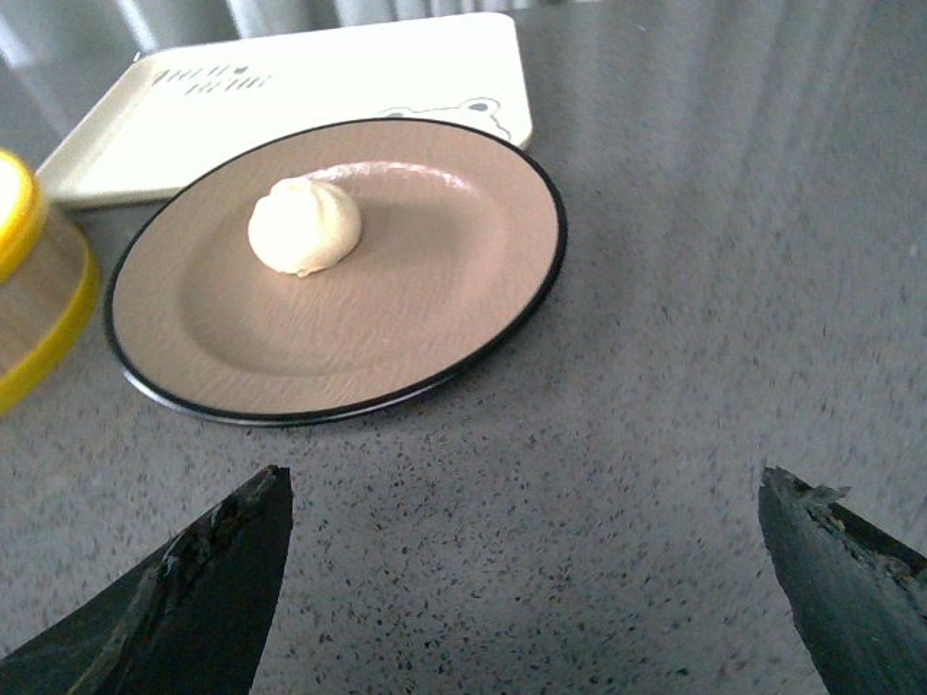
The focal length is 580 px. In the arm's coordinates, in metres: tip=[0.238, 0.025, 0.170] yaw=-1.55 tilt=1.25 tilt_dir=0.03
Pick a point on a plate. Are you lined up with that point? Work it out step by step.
Plate: at (226, 339)
Going straight down, the gripper lands at: (490, 665)
Offset right in the picture ≈ -0.122 m
Offset up in the picture ≈ 0.136 m
Picture right, in the arm's axes = (cos(yaw), sin(yaw)) = (cos(-1.55), sin(-1.55)) = (0.021, -1.000)
Picture up, in the arm's axes = (-sin(yaw), cos(yaw)) = (1.000, 0.021)
Move = offset right * picture right + offset up * picture up = -0.122 * (0.021, -1.000) + 0.136 * (1.000, 0.021) = (0.133, 0.125) m
Goal = tip + move = (0.238, 0.025) + (0.133, 0.125) = (0.371, 0.150) m
Length of the move = sqrt(0.133^2 + 0.125^2) = 0.183 m
Lined up (within 0.02 m)? 0.183 >= 0.02, so no
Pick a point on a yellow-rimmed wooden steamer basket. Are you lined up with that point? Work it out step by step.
Yellow-rimmed wooden steamer basket: at (49, 275)
Going straight down, the gripper lands at: (490, 665)
Offset right in the picture ≈ -0.233 m
Offset up in the picture ≈ 0.185 m
Picture right, in the arm's axes = (cos(yaw), sin(yaw)) = (cos(-1.55), sin(-1.55)) = (0.021, -1.000)
Picture up, in the arm's axes = (-sin(yaw), cos(yaw)) = (1.000, 0.021)
Move = offset right * picture right + offset up * picture up = -0.233 * (0.021, -1.000) + 0.185 * (1.000, 0.021) = (0.180, 0.237) m
Goal = tip + move = (0.238, 0.025) + (0.180, 0.237) = (0.418, 0.262) m
Length of the move = sqrt(0.180^2 + 0.237^2) = 0.298 m
Lined up (within 0.02 m)? 0.298 >= 0.02, so no
